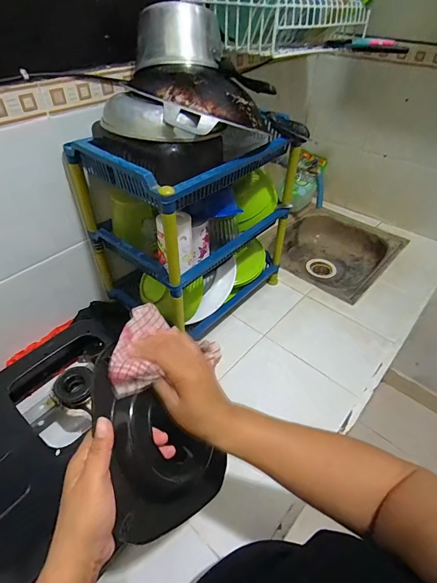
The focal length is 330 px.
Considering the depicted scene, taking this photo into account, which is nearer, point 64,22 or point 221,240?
point 64,22

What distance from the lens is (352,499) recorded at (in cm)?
32.1

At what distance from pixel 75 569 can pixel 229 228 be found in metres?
0.58

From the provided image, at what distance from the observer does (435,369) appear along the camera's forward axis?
1608mm

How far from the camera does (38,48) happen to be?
50.0 cm

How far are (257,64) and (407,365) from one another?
5.085 feet

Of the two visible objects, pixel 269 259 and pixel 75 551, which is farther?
pixel 269 259

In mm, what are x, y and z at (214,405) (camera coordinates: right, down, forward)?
(-4, 124, 355)

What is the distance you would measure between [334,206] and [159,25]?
936 millimetres

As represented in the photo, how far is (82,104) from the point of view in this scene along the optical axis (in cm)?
57.8

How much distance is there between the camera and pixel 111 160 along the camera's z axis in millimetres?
503

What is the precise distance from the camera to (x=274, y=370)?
76.8cm

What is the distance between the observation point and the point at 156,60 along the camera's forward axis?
0.53 meters

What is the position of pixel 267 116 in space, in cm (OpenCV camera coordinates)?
(9.4, -33.7, 63.0)

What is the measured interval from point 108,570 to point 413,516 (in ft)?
1.50

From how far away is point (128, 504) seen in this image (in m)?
0.34

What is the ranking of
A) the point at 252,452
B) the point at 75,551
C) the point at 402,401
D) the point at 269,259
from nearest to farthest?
the point at 75,551, the point at 252,452, the point at 269,259, the point at 402,401

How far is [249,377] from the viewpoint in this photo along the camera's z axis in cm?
77.6

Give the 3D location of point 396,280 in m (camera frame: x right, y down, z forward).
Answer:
(0.567, -0.036, 1.045)

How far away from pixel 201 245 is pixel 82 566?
0.52 meters

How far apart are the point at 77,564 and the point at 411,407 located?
6.197 ft

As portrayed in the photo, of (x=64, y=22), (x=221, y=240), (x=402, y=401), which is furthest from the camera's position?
(x=402, y=401)

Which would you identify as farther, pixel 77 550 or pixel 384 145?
pixel 384 145
